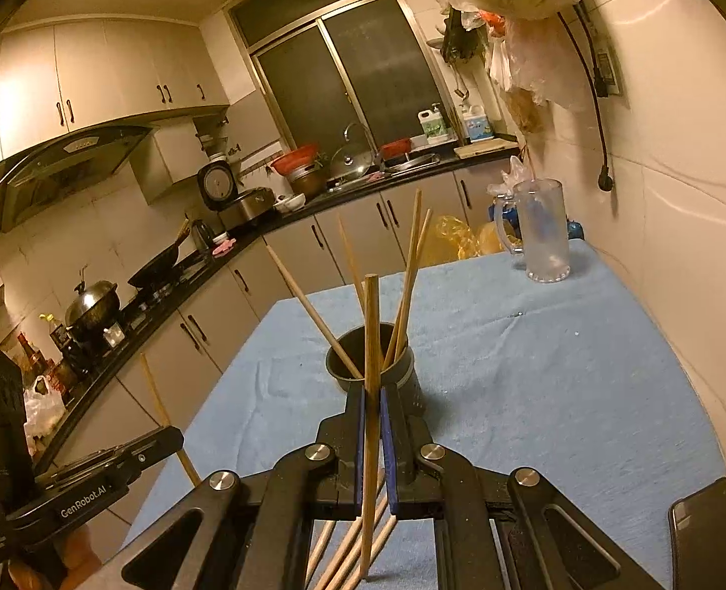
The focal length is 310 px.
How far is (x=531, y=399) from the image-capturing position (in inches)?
10.76

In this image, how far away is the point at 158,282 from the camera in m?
1.23

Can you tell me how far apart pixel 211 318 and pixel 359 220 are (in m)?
0.86

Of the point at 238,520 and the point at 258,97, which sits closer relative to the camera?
the point at 238,520

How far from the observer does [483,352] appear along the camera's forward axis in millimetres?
360

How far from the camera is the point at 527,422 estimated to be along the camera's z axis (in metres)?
0.25

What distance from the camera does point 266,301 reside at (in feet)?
5.32

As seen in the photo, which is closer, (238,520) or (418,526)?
(238,520)

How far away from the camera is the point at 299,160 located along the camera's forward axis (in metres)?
1.74

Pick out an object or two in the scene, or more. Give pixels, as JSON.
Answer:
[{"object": "glass mug", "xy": [546, 230]}, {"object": "dark phone", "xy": [706, 541]}]

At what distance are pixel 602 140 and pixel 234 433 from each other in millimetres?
850

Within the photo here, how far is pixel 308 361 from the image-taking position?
480 mm

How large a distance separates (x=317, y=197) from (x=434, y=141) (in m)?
0.81

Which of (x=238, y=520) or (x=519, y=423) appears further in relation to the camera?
(x=519, y=423)

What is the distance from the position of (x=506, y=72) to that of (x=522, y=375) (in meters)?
0.87

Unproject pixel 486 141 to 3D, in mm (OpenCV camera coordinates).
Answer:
(657, -831, 1408)

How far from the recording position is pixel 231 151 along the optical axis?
195.9cm

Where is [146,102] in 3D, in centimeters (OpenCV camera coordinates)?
(-114.5, -103.7, 108.2)
